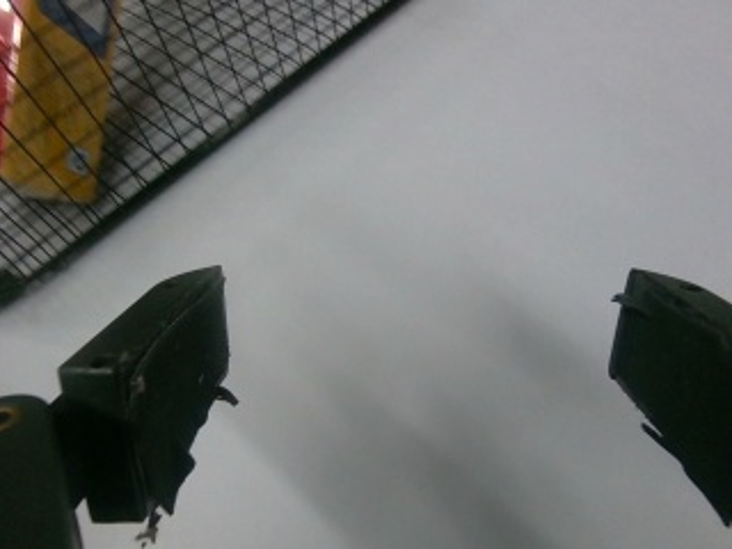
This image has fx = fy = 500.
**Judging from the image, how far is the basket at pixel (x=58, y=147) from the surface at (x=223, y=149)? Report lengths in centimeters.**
6.9 cm

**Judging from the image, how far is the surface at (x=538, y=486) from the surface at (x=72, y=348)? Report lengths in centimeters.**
17.9 cm

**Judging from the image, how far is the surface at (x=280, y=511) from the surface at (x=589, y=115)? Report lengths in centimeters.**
21.9 cm

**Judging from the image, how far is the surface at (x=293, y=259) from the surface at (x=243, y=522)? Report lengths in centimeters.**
10.0 cm

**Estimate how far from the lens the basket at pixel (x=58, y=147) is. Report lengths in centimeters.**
20.6 cm

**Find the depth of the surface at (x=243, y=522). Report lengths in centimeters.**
16.0 cm

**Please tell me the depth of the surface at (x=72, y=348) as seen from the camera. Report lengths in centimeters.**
19.4 cm

